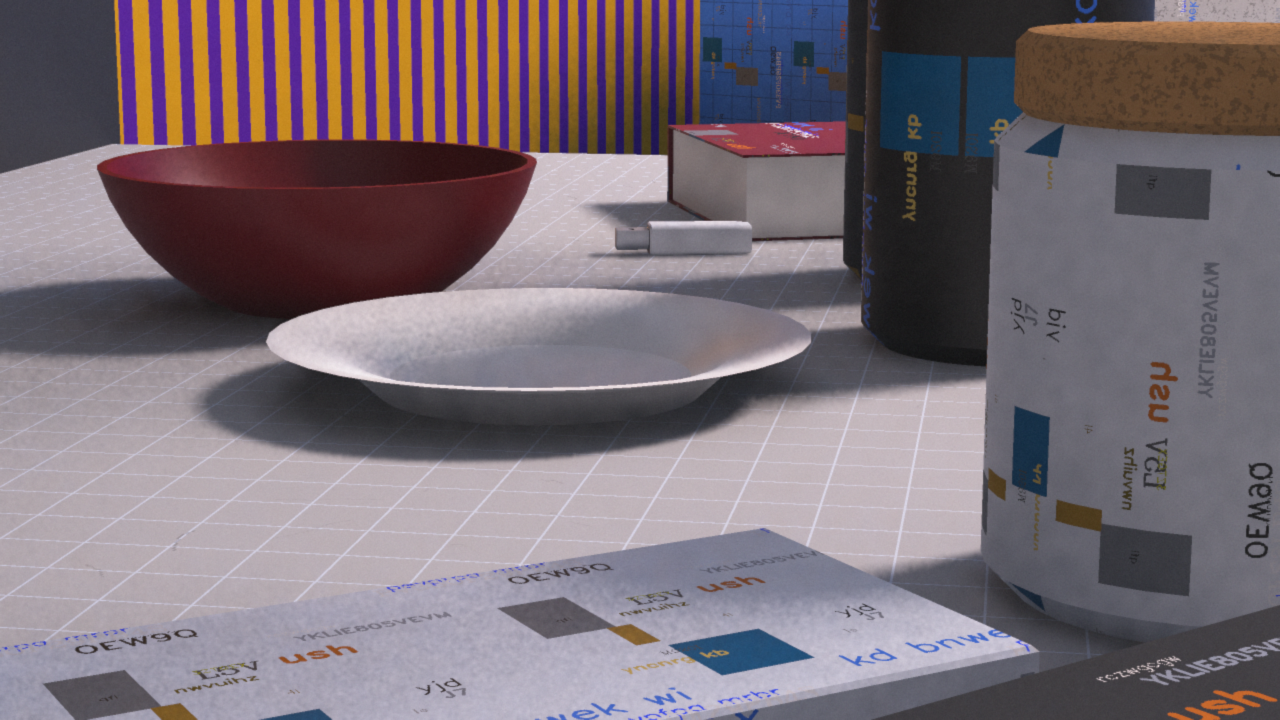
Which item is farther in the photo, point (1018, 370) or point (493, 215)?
point (493, 215)

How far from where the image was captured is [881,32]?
2.058 ft

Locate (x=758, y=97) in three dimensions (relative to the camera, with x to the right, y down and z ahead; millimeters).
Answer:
(235, -521, 4478)

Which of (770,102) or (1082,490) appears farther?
(770,102)

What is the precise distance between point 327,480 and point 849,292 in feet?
0.932

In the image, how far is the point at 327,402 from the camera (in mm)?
580

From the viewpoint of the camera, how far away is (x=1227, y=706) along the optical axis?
25.6 cm

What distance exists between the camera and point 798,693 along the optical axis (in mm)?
296

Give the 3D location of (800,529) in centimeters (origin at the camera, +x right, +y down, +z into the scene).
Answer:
(3.3, 3.5, 46.3)

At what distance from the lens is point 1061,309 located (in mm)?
387

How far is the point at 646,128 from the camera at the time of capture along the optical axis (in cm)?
442.6

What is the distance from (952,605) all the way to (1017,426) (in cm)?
3.7

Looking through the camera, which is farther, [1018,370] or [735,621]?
[1018,370]

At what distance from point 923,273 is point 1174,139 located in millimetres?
251

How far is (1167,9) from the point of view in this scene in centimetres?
302.3

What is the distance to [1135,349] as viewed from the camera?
0.378 metres

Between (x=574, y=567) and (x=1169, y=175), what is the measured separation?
117mm
